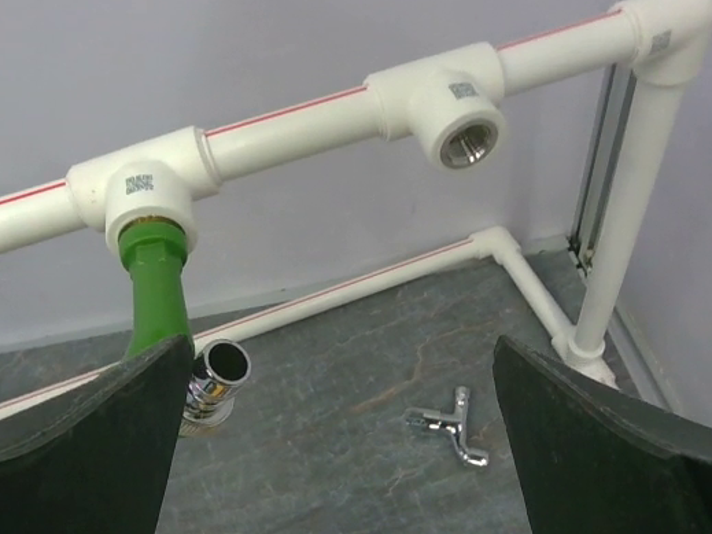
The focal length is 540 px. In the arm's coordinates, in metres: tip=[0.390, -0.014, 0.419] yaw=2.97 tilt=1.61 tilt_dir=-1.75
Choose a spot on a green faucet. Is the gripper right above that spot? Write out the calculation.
Green faucet: pixel (157, 293)
Where the gripper would land: below the image
Gap right in the image ≈ -0.074 m
Gap up in the image ≈ 0.044 m
Image right, in the arm's axes = (cos(yaw), sin(yaw)) = (cos(2.97), sin(2.97)) = (-0.985, 0.171)
Image up, in the arm's axes = (-sin(yaw), cos(yaw)) = (-0.171, -0.985)
Move = gap right · image right + gap up · image up = -0.074 · (-0.985, 0.171) + 0.044 · (-0.171, -0.985) = (0.065, -0.056) m
New position = tip + move = (0.390, -0.014) + (0.065, -0.056) = (0.455, -0.070) m
Length of the move = √(0.065² + (-0.056)²) = 0.086 m
Lined up (within 0.02 m)? 0.086 ≥ 0.02, so no
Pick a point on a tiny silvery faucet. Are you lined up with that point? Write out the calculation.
Tiny silvery faucet: pixel (456, 427)
Where the gripper would land: below the image
Gap right in the image ≈ 0.045 m
Gap up in the image ≈ 0.162 m
Image right, in the arm's axes = (cos(yaw), sin(yaw)) = (cos(2.97), sin(2.97)) = (-0.985, 0.171)
Image up, in the arm's axes = (-sin(yaw), cos(yaw)) = (-0.171, -0.985)
Move = gap right · image right + gap up · image up = 0.045 · (-0.985, 0.171) + 0.162 · (-0.171, -0.985) = (-0.072, -0.152) m
New position = tip + move = (0.390, -0.014) + (-0.072, -0.152) = (0.318, -0.166) m
Length of the move = √((-0.072)² + (-0.152)²) = 0.168 m
Lined up (within 0.02 m)? 0.168 ≥ 0.02, so no
